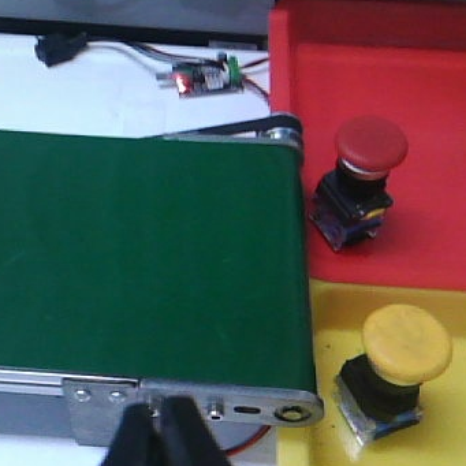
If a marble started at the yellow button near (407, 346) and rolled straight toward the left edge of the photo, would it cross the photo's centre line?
Yes.
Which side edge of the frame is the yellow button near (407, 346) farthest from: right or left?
Left.
